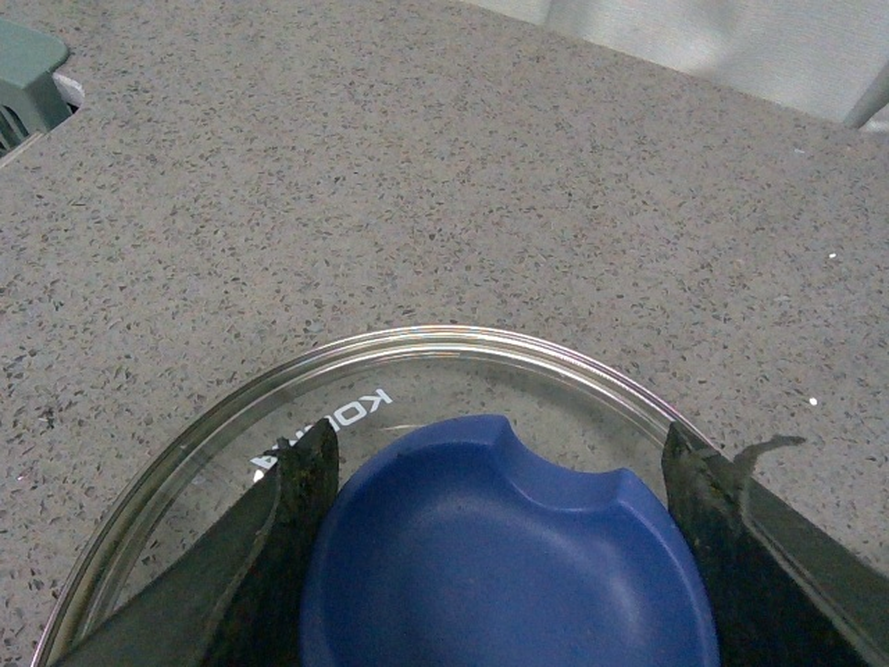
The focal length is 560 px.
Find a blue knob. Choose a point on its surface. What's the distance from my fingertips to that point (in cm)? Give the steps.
Where the fingertips would meet: pixel (500, 442), depth: about 10.2 cm
Blue knob: pixel (500, 557), depth: about 8.7 cm
Forward = object depth - fingertip depth = 8.7 - 10.2 = -1.5 cm
Right of the fingertips: about -0.1 cm
Down from the fingertips: about 1.5 cm
Straight-line distance = sqrt(forward^2 + right^2 + down^2) = sqrt((-1.5)^2 + (-0.1)^2 + 1.5^2) = 2.1 cm
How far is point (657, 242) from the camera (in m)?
0.236
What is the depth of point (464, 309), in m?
0.202
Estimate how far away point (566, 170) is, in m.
0.256
